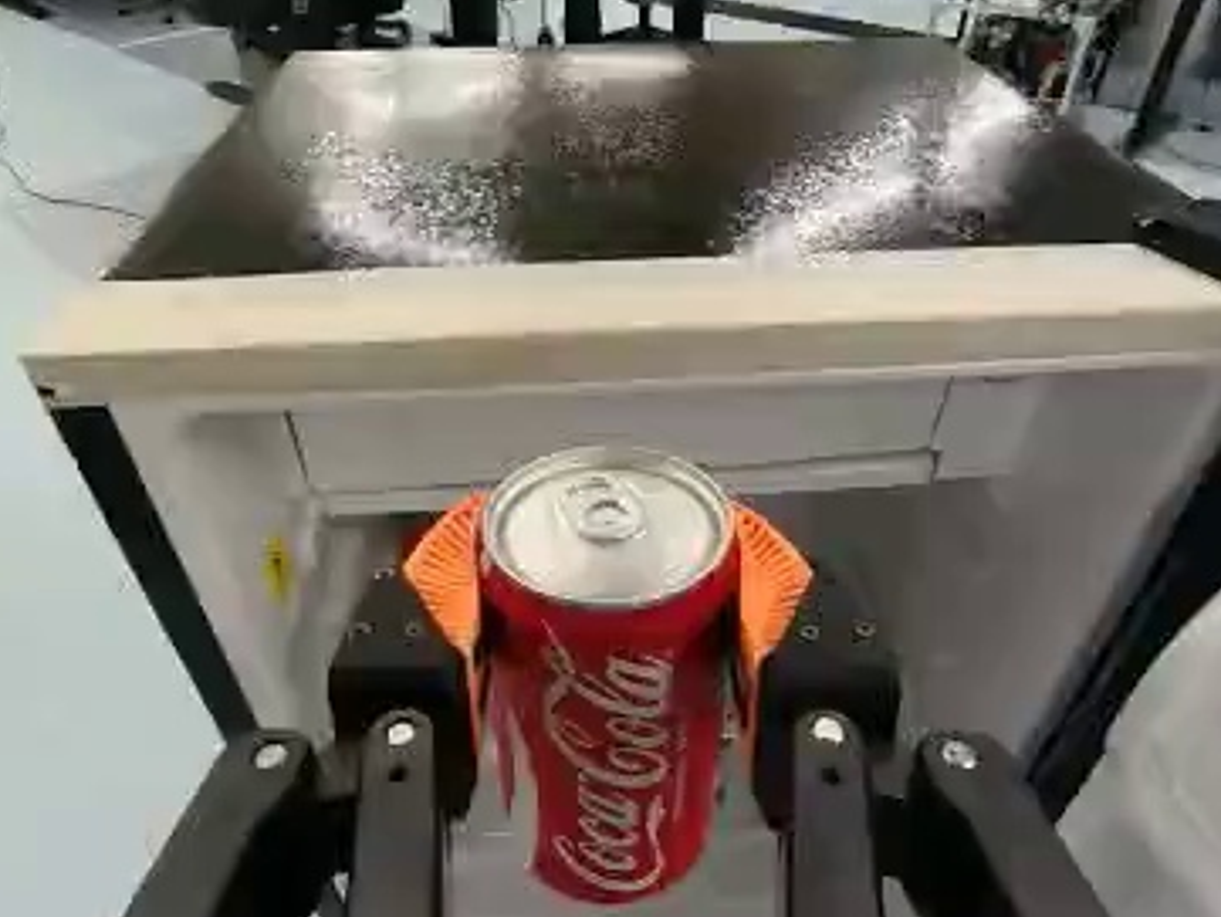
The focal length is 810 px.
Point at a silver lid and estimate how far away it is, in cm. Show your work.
Pixel: (590, 526)
Edges: (485, 527), (732, 527)
Size in pixels = 732 - 485 = 247 px
Actual size ≈ 5.4 cm
Distance = focal length × actual size / size in pixels = 810 × 5.4 / 247 = 17.7 cm
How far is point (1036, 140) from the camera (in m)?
0.423
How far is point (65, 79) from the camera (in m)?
3.229
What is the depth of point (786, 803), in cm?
12.4
